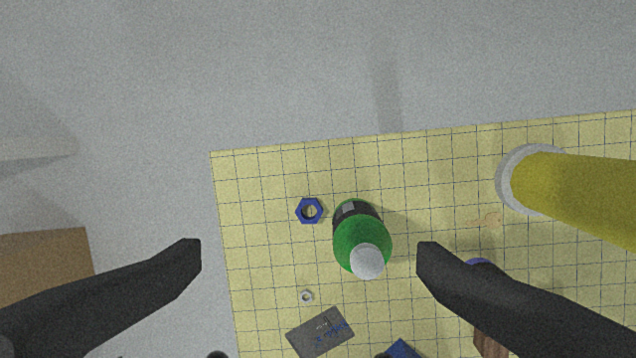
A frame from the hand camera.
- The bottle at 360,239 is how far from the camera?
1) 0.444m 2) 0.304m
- 2)
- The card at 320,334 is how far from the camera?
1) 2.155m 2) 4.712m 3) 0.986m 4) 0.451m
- 4)
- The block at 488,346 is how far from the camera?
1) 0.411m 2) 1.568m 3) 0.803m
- 1)
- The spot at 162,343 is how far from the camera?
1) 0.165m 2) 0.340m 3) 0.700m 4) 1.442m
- 4)
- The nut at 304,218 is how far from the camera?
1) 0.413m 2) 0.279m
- 1)
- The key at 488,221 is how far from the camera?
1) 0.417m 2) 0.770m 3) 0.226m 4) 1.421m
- 1)
